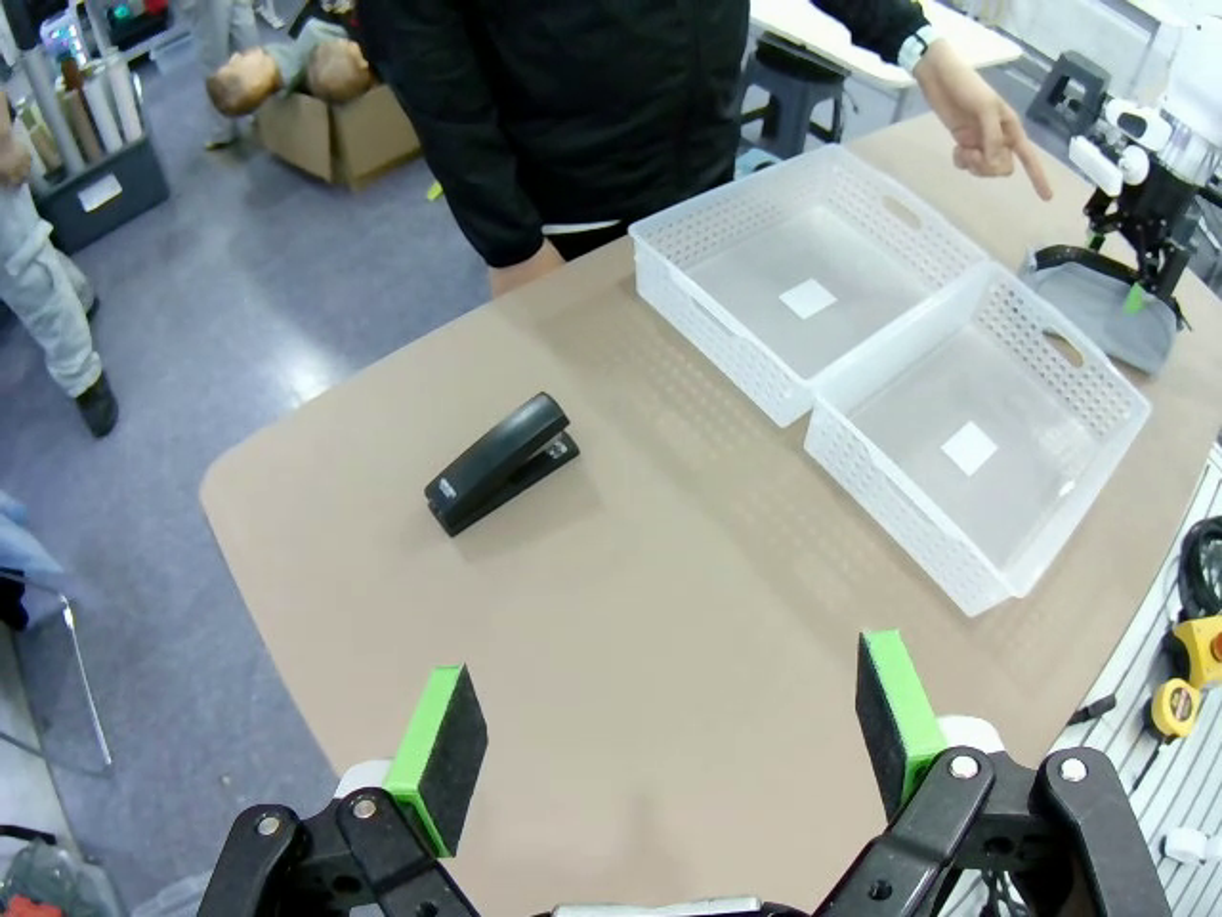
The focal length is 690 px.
Looking at a see-through print of this image from the printed side, is the grey pouch to the left or right of the black stapler?
Answer: Right.
From the camera's view, to catch the grey pouch before it topples sideways into the black stapler, put the support on its left or right side?
Answer: Left.
